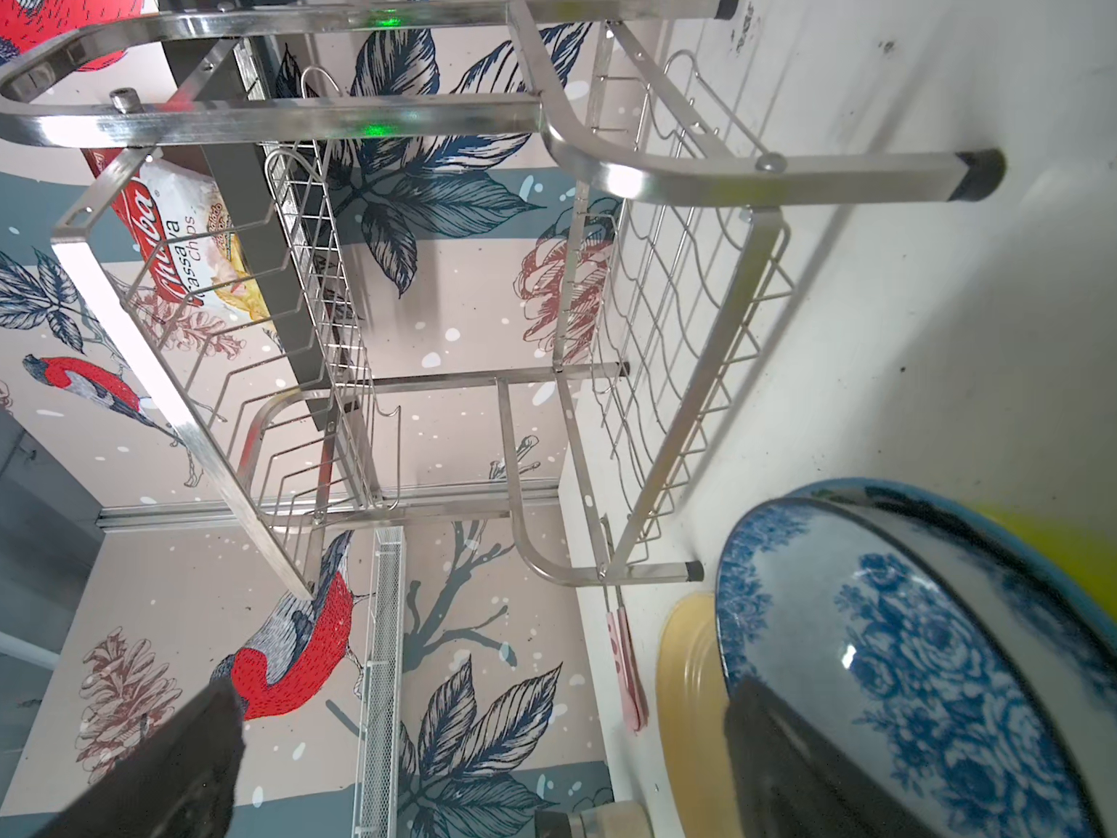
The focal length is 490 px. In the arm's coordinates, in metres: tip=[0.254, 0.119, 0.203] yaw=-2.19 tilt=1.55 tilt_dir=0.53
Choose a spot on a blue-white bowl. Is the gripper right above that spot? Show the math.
Blue-white bowl: pixel (922, 674)
Spot straight below the gripper: right of the picture
Gap right in the picture ≈ -0.056 m
Gap up in the picture ≈ -0.028 m
Picture right, in the arm's axes = (cos(yaw), sin(yaw)) = (cos(-2.19), sin(-2.19)) = (-0.580, -0.814)
Picture up, in the arm's axes = (-sin(yaw), cos(yaw)) = (0.814, -0.580)
Move = gap right × picture right + gap up × picture up = -0.056 × (-0.580, -0.814) + (-0.028) × (0.814, -0.580) = (0.010, 0.062) m
Goal = tip + move = (0.254, 0.119) + (0.010, 0.062) = (0.264, 0.181) m
Distance to move = √(0.010² + 0.062²) = 0.063 m
Lined up (within 0.02 m)? 0.063 ≥ 0.02, so no
